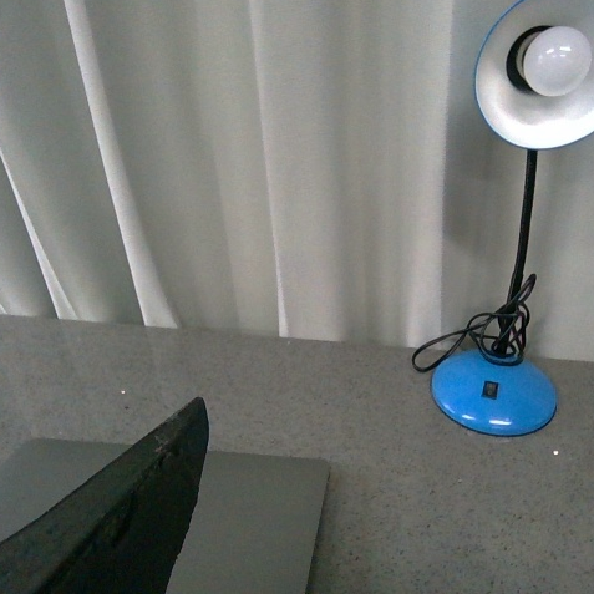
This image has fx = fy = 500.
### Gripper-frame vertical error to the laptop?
Should be 292 millimeters down.

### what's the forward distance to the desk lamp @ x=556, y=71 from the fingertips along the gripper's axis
319 millimeters more.

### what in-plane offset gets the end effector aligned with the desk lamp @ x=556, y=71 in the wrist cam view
Move 132 millimeters to the right and 35 millimeters up to align with the desk lamp @ x=556, y=71.

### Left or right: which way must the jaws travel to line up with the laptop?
I'm going with left.

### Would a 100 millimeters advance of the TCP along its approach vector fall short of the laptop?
yes

